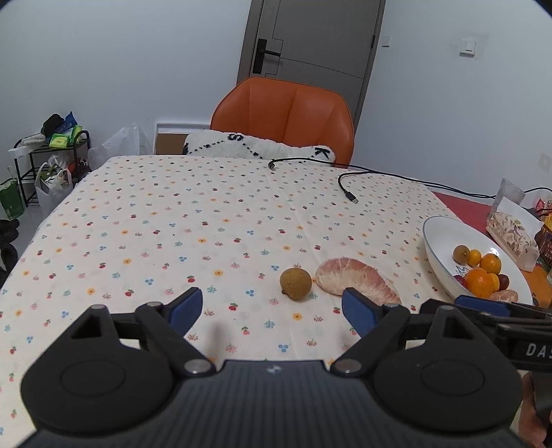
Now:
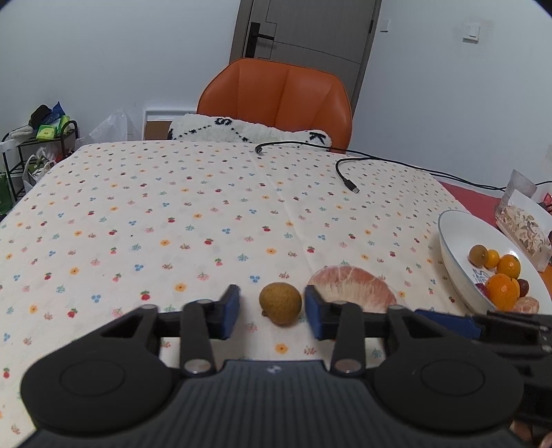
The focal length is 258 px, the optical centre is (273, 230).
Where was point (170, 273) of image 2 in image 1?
[209, 263]
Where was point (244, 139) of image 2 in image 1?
[255, 153]
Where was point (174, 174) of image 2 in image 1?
[201, 186]
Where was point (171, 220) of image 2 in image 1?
[204, 223]
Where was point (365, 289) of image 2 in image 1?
[360, 274]
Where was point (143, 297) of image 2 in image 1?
[189, 280]
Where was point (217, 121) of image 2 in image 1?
[230, 137]
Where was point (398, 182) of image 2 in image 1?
[393, 193]
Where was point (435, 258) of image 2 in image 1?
[422, 256]
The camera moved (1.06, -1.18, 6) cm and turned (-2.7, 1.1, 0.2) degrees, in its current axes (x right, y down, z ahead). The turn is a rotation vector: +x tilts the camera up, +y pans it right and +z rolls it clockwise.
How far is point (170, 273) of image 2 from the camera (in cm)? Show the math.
In image 1: (209, 263)
Lens distortion: too large to triangulate
Depth by eye ≈ 17.7 cm
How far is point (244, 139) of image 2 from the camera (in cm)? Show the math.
In image 1: (255, 153)
Lens distortion: small
Corrected for the turn = (255, 153) rotated by (2.7, -1.1, -0.2) degrees = (249, 140)
Shift in x = 249 - 244 = 5 px, too small to triangulate
Depth by eye ≈ 68.2 cm
